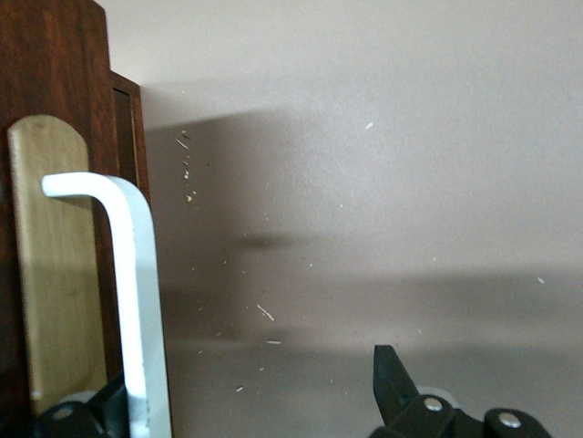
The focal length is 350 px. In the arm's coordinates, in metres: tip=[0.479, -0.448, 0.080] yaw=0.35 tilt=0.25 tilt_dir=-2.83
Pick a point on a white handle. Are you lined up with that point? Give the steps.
White handle: at (127, 291)
Going straight down, the gripper lands at: (311, 301)
Gap right in the picture ~ -0.029 m
Gap up in the picture ~ 0.045 m
Picture right, in the arm's axes = (cos(yaw), sin(yaw)) = (cos(0.35), sin(0.35)) = (0.939, 0.343)
Picture up, in the arm's axes = (-sin(yaw), cos(yaw)) = (-0.343, 0.939)
Move = gap right * picture right + gap up * picture up = -0.029 * (0.939, 0.343) + 0.045 * (-0.343, 0.939) = (-0.043, 0.032) m
Target = tip + move = (0.479, -0.448) + (-0.043, 0.032) = (0.436, -0.416) m
Length of the move = sqrt((-0.043)**2 + 0.032**2) = 0.054 m
Lined up (within 0.02 m)? 0.054 >= 0.02, so no
